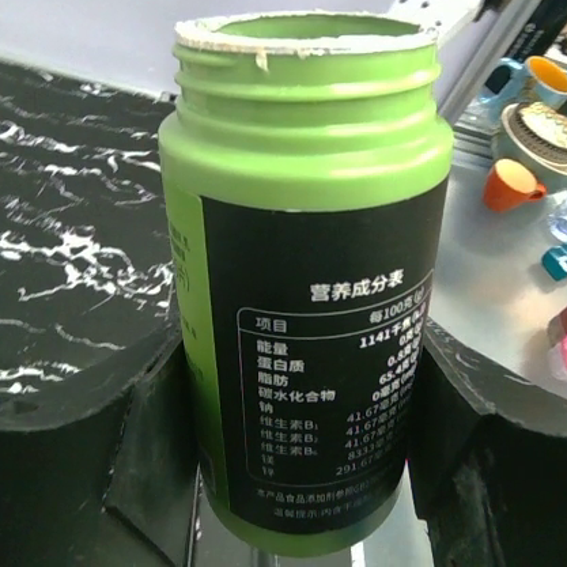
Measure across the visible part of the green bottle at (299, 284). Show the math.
Actual size: about 4.4 cm
Edges: (177, 291), (429, 277)
Size in pixels = sqrt((429 - 177)^2 + (291 - 277)^2) = 252 px
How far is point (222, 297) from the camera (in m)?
0.085
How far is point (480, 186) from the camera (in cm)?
77.0
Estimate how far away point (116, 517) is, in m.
0.074
